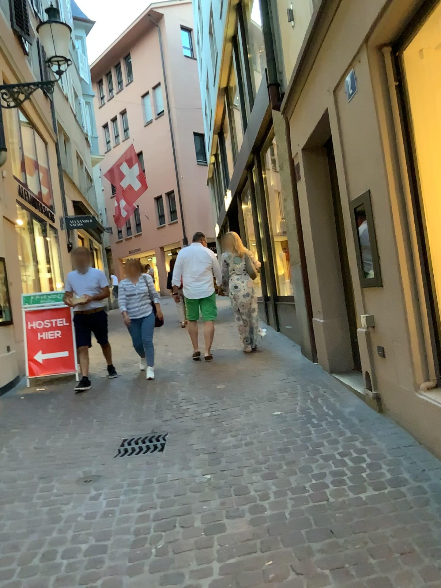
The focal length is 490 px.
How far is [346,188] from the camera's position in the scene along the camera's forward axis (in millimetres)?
3594

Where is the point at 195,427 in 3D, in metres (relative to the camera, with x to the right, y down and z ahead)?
(-0.20, 1.12, 3.94)

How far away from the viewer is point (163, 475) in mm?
3070

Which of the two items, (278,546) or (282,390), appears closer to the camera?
(278,546)

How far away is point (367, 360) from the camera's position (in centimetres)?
372

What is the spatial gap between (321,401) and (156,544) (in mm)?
2104

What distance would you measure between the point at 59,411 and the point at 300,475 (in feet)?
9.57

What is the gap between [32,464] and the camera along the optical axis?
3492mm

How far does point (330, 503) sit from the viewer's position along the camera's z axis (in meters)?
2.44

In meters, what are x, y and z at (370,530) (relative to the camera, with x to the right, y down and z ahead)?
(0.67, 1.08, 2.17)

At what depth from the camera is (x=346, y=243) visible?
3.79 m

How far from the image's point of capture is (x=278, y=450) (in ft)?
10.5

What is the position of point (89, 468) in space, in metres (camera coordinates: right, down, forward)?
(-0.88, 1.22, 3.32)

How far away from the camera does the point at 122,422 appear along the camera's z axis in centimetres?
432

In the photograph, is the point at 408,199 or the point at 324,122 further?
the point at 324,122

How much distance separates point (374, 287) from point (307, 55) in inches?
81.8

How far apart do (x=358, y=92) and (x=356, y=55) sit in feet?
0.72

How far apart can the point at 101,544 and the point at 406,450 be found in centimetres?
179

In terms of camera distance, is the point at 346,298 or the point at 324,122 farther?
the point at 346,298

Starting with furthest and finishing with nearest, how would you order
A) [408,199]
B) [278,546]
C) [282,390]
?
[282,390] > [408,199] > [278,546]

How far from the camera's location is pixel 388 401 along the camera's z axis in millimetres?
3391

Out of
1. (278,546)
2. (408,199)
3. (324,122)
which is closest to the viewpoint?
(278,546)

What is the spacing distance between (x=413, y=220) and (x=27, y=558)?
107 inches
